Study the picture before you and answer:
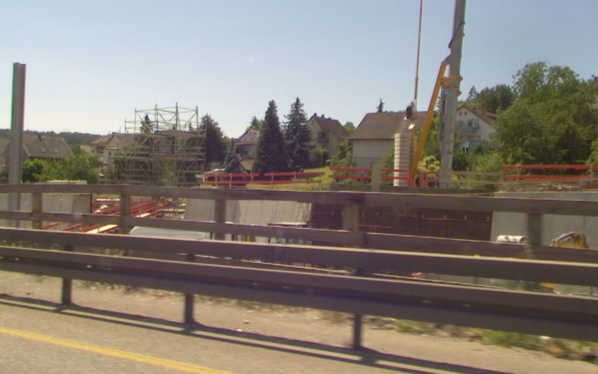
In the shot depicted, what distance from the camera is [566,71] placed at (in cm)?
7942

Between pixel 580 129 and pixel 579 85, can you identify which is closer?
pixel 580 129

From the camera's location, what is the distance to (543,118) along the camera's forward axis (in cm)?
7002

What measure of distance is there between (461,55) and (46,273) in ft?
125

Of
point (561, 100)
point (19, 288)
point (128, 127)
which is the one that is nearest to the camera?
point (19, 288)

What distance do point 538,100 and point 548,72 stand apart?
250 inches

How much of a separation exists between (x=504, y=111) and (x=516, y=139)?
122 inches

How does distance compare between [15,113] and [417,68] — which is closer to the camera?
[15,113]

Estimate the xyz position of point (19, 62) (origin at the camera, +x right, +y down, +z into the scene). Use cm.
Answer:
(-710, -304, 1464)

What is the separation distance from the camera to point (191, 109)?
49866 mm

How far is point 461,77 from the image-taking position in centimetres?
4085

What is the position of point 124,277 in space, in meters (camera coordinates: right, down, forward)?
(-1.93, 0.96, 6.49)

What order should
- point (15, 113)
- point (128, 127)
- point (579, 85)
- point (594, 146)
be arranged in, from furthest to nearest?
point (579, 85) → point (594, 146) → point (128, 127) → point (15, 113)

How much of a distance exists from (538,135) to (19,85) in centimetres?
5654

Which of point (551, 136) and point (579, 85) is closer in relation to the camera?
point (551, 136)

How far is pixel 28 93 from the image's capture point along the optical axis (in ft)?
48.8

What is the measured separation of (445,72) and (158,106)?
927 inches

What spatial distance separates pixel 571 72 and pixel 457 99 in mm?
45785

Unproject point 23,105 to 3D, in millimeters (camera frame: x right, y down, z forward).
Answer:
(-7100, -2015, 14859)

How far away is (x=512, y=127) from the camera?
207 feet

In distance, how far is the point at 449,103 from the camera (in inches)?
1624

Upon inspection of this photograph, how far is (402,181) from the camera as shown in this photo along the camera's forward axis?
4094 cm

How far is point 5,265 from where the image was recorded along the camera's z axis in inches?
294
